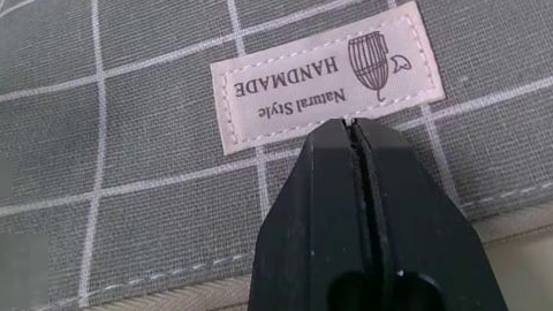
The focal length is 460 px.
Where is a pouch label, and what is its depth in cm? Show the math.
Pixel: (327, 76)
Edges: (215, 110), (431, 48)
Size in the image = √((431 - 215)² + (110 - 48)²) = 225 px
Physical size ≈ 5.3 cm
Depth = focal length × physical size / size in the image = 460 × 5.3 / 225 = 10.8 cm
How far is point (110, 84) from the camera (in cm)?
12.6
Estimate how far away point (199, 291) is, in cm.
9.3
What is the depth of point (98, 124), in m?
0.122
